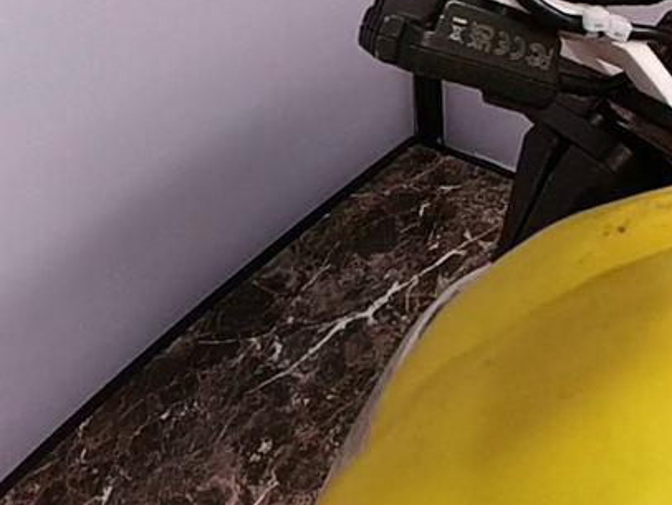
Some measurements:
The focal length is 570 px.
> Depth reading at the point at <307, 209>? Give it in inches.
28.1in
> Checking: how far is the point at <527, 335> from the point at <5, 60>? Give it in inches.
18.0in
> Please verify whether the lens is less than 24in from the point at <5, 60>.
Yep
> In this picture, how far from the camera is the point at <131, 423>? Give it in inches.
20.2in
